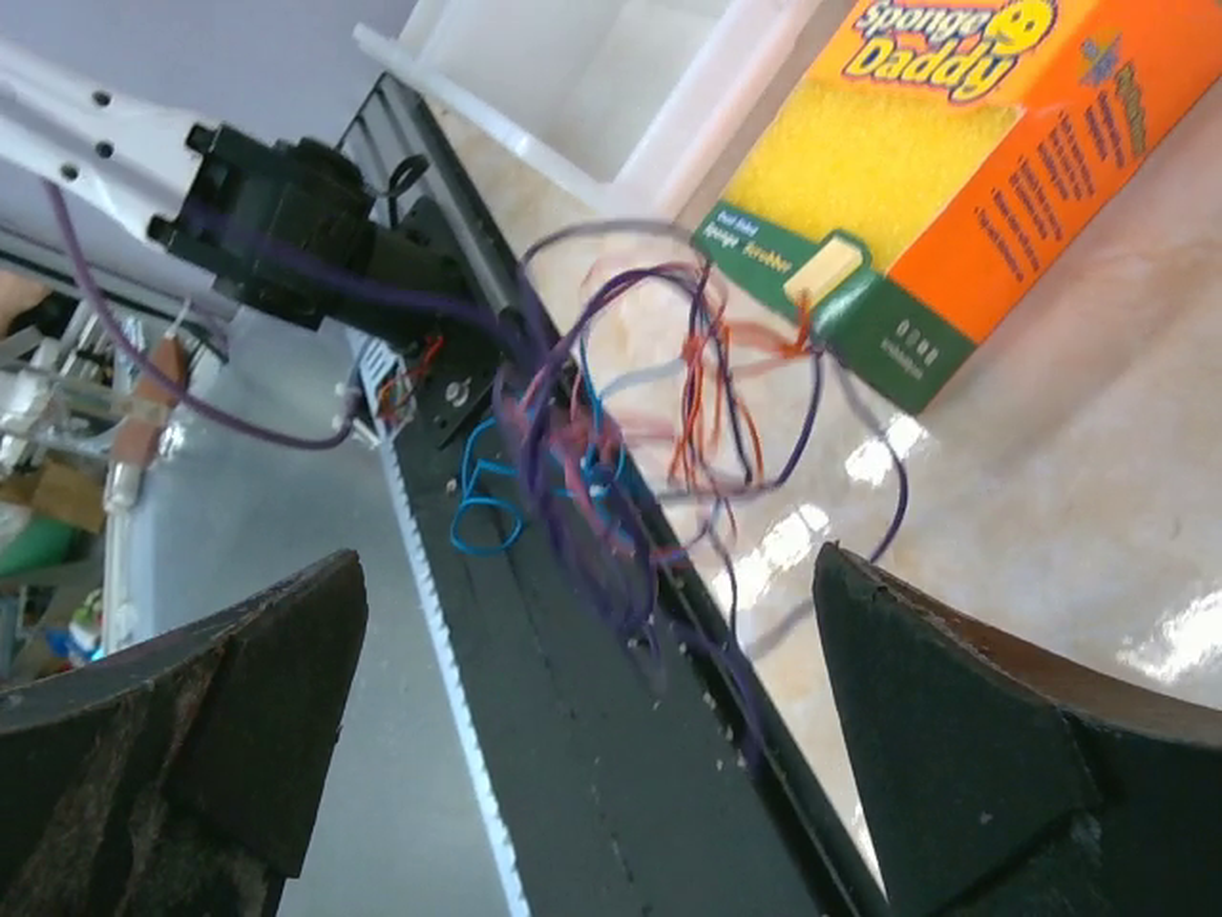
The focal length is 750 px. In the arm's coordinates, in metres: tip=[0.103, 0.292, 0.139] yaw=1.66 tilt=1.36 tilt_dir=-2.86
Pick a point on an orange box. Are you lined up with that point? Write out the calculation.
Orange box: at (1089, 81)
Where the gripper would land, going straight down: (862, 650)
Error right in the image ≈ 0.102 m
Error up in the image ≈ 0.119 m
Image right, in the arm's axes = (cos(yaw), sin(yaw)) = (cos(1.66), sin(1.66)) = (-0.089, 0.996)
Image up, in the arm's axes = (-sin(yaw), cos(yaw)) = (-0.996, -0.089)
Move = error right · image right + error up · image up = 0.102 · (-0.089, 0.996) + 0.119 · (-0.996, -0.089) = (-0.128, 0.091) m
Goal = tip + move = (0.103, 0.292) + (-0.128, 0.091) = (-0.025, 0.383) m
Length of the move = √((-0.128)² + 0.091²) = 0.157 m
Lined up (within 0.02 m)? 0.157 ≥ 0.02, so no
